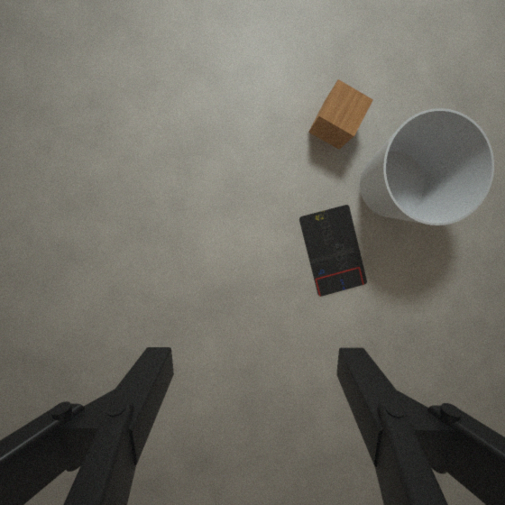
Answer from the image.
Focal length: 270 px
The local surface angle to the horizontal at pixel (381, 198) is 80°.
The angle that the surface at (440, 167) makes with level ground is 80°.
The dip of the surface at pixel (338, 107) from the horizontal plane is 0°.
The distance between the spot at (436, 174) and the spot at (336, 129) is 11.3 cm.
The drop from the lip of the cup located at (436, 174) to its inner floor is 6.4 cm.
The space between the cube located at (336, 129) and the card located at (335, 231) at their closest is 5.7 cm.
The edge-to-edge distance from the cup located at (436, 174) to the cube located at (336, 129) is 2.5 cm.
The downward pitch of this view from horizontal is 86°.
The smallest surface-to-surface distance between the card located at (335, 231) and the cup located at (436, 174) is 1.6 cm.
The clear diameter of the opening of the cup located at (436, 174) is 8.8 cm.
